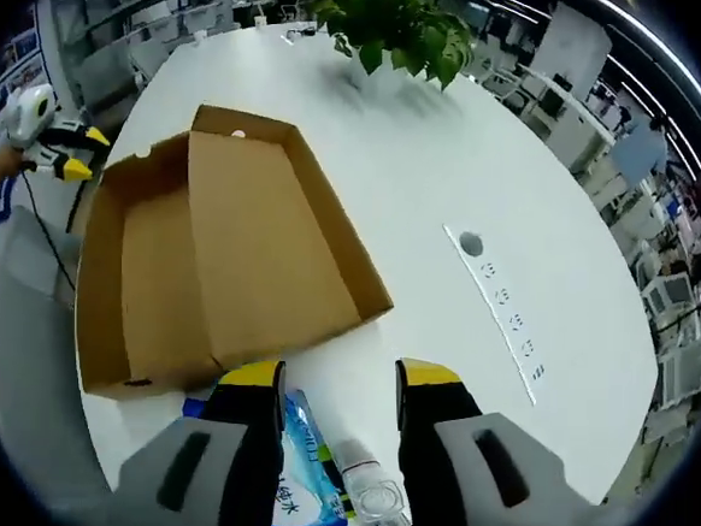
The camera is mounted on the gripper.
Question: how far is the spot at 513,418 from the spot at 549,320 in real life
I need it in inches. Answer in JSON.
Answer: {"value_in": 6.2}

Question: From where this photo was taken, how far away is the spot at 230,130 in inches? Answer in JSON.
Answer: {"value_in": 11.3}

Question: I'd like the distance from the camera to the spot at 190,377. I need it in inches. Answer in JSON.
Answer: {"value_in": 6.2}

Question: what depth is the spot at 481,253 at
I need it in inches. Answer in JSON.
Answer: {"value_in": 12.9}

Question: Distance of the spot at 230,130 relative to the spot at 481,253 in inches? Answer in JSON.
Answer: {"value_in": 15.4}

